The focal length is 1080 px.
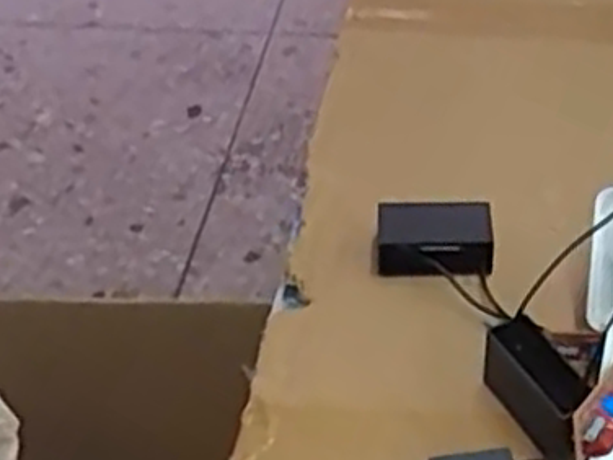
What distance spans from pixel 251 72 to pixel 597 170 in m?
1.373

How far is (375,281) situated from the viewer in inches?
17.74

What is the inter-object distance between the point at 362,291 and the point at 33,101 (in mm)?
1559

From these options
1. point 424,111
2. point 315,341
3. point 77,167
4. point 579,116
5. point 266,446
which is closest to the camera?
point 266,446

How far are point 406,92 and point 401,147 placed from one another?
2.25 inches

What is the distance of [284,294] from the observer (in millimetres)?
448

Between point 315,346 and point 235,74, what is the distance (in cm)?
158.7

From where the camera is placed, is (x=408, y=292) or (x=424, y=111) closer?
(x=408, y=292)

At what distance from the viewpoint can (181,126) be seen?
1829mm

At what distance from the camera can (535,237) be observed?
0.713 meters

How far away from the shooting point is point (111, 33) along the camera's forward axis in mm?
2091

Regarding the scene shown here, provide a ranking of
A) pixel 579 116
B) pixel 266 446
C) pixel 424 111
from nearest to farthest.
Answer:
pixel 266 446
pixel 579 116
pixel 424 111

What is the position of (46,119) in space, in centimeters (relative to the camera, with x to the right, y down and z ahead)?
(-42.3, -18.4, 186.7)

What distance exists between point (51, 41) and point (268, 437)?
1783mm

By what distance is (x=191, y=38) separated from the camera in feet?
6.850

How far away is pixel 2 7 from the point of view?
7.165 feet

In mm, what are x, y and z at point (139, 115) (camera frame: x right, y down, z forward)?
(-276, -195, 1876)

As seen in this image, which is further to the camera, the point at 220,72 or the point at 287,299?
the point at 220,72

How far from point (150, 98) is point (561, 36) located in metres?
1.426

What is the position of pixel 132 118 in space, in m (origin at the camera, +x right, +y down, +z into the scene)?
(-0.287, -0.189, 1.877)

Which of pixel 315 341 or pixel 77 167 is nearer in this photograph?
pixel 315 341

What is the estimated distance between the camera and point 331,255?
0.461 metres

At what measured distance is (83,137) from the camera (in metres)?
1.829
